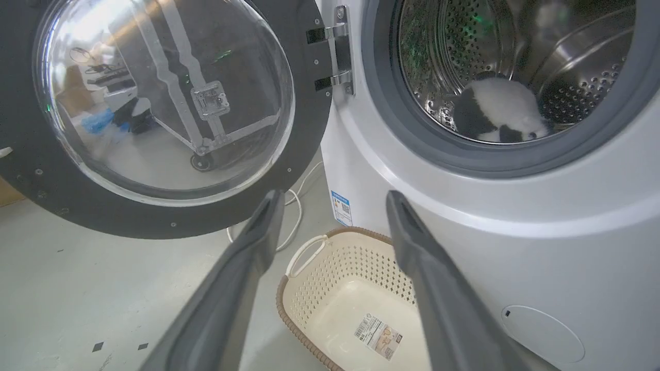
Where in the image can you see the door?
(159,113)

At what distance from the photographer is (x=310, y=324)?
523 mm

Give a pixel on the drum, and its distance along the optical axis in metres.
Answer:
[438, 61], 0.579 metres

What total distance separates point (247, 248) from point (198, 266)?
75.5 cm

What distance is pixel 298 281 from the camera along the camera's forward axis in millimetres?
489

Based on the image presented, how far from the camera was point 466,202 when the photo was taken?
387 mm

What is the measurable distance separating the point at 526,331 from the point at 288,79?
0.559 metres

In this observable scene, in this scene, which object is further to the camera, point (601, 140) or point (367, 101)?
point (367, 101)

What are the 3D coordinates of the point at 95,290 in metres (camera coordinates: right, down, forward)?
(-0.662, 0.302, 0.684)

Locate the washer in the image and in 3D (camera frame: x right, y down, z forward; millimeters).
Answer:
(463, 221), at (212, 58, 393)

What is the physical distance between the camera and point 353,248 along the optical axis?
0.556 metres

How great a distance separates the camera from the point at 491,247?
37.2 cm

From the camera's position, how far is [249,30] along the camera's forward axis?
34.7cm

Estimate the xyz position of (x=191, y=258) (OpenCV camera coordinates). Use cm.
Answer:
(-41.0, 22.0, 74.6)

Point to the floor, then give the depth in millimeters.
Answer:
[103, 289], 685 millimeters

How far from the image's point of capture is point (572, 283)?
0.302 meters

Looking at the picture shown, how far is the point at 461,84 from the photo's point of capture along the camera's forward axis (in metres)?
0.574

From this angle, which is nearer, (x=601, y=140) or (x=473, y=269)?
(x=601, y=140)

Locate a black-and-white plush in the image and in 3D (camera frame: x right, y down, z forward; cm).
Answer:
(498, 111), at (32.3, -14.1, 47.1)

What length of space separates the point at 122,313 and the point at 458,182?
0.828 metres

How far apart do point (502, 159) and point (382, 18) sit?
26.2cm

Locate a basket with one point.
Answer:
[309,252]

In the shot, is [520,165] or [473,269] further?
[473,269]
